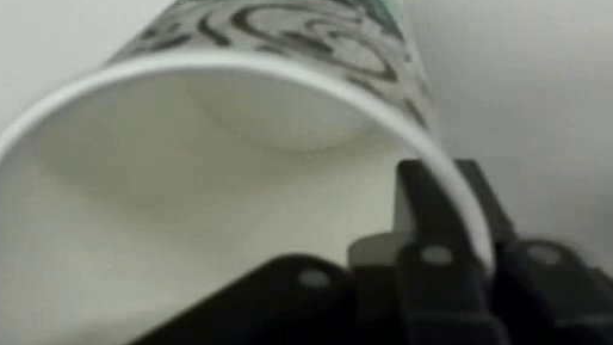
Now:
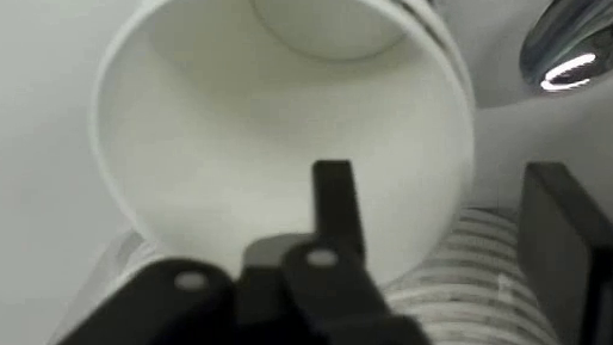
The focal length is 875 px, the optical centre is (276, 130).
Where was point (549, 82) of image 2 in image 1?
out of view
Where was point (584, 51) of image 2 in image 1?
out of view
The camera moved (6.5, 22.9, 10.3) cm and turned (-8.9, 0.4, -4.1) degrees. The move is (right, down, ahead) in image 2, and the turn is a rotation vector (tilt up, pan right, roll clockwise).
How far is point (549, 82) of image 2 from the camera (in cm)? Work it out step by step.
In image 1: out of view, so can't triangulate
Depth ≈ 29.1 cm
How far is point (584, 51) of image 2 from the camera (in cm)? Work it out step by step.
In image 1: out of view, so can't triangulate
Depth ≈ 28.3 cm
